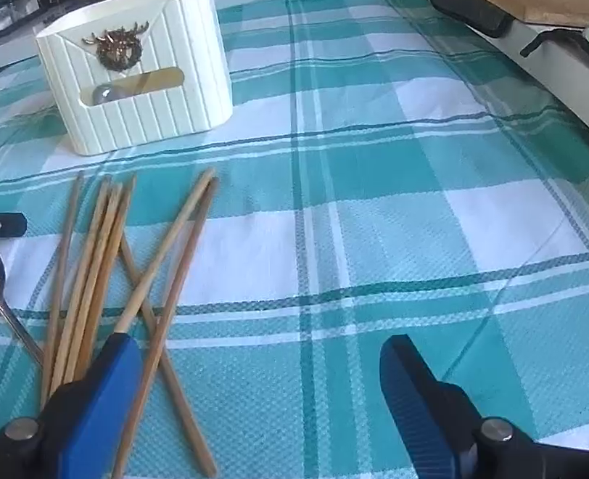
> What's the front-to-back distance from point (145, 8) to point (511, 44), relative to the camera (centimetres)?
10.2 centimeters
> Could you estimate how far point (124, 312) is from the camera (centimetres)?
23.2 centimeters
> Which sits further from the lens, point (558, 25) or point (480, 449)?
point (558, 25)
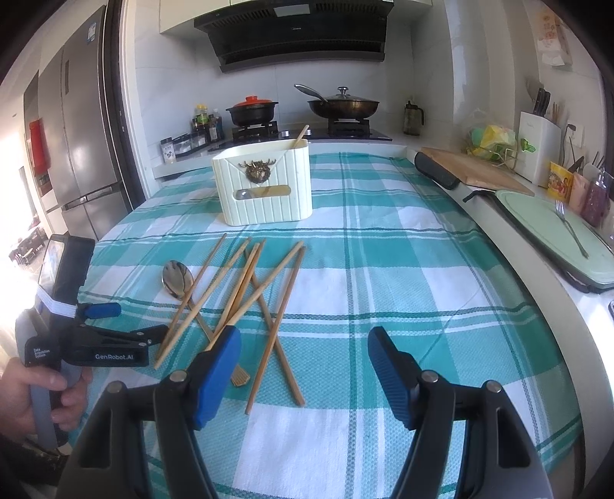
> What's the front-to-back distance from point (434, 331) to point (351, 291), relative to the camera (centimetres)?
5.6 centimeters
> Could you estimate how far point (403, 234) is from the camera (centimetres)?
34.3 centimeters
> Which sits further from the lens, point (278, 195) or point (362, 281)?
point (278, 195)
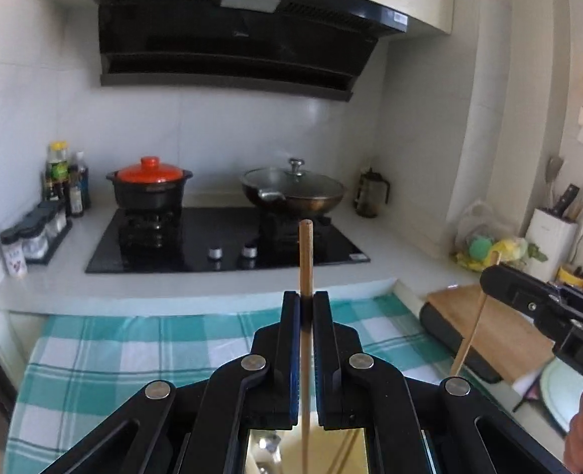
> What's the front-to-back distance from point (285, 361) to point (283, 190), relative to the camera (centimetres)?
73.2 centimeters
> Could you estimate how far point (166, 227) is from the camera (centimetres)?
81.2 centimeters
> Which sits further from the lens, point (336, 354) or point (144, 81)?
point (144, 81)
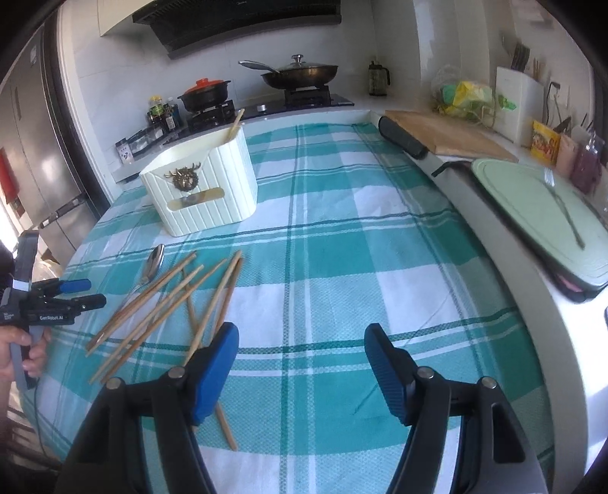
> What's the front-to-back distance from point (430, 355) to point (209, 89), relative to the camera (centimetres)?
54.3 centimeters
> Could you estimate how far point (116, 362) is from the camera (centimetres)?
19.6 centimeters
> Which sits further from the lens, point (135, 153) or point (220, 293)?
point (135, 153)
